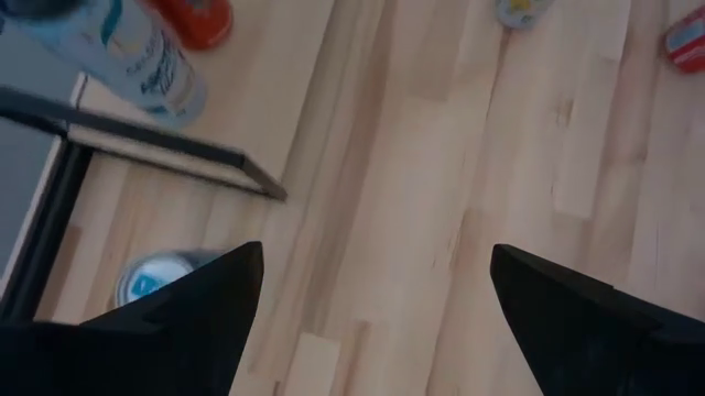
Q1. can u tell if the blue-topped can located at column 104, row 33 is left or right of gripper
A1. left

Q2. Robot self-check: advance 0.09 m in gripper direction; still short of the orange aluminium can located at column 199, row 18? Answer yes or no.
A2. yes

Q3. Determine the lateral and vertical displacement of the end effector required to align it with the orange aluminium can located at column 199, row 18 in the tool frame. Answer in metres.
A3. left: 0.137 m, then up: 0.098 m

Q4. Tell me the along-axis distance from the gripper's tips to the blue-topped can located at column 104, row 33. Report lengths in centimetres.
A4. approx. 11.2 cm

